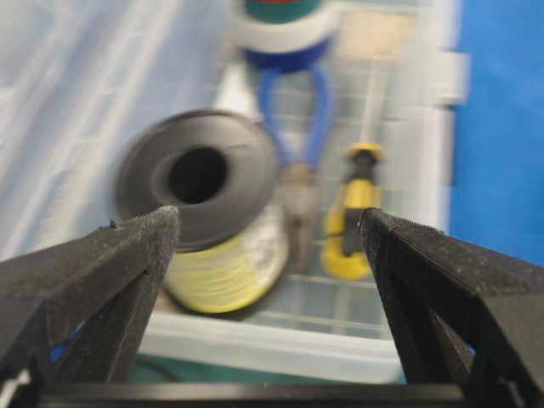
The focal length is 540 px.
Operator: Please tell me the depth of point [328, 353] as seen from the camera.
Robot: 8.6 inches or so.
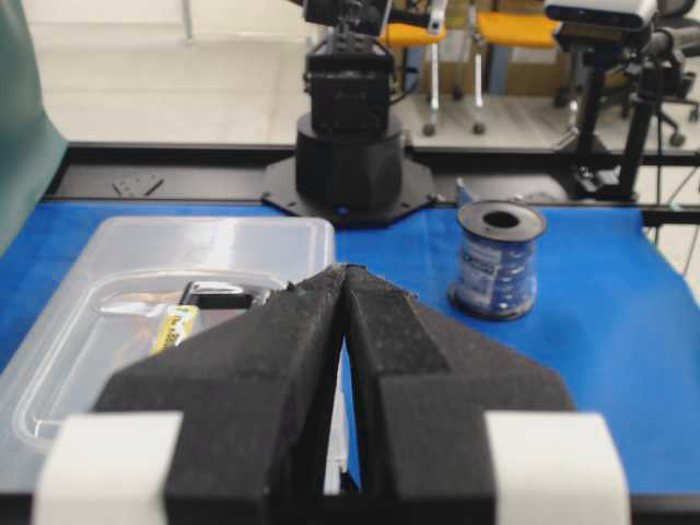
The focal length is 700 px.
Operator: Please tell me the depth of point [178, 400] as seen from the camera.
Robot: 2.4 inches or so.
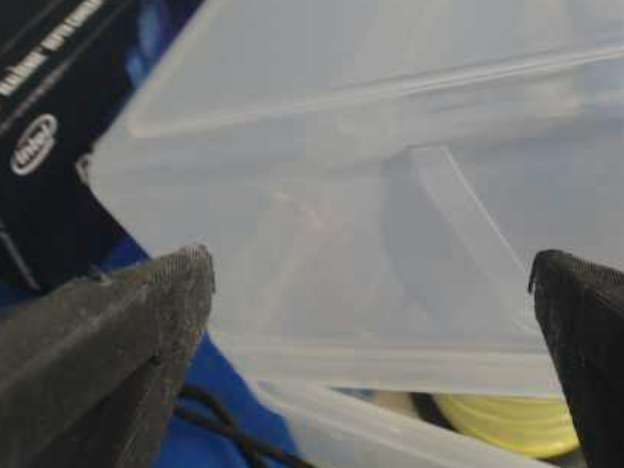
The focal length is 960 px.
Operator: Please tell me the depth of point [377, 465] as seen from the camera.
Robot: 11.0 inches or so.
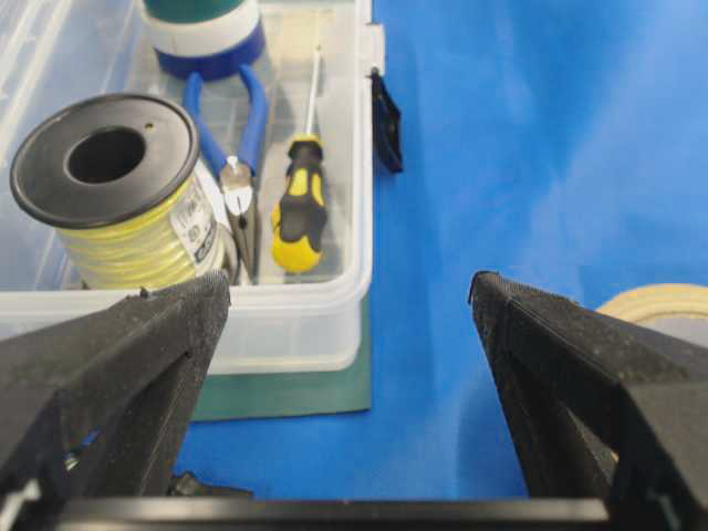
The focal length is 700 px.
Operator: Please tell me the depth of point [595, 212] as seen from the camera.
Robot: 14.9 inches or so.
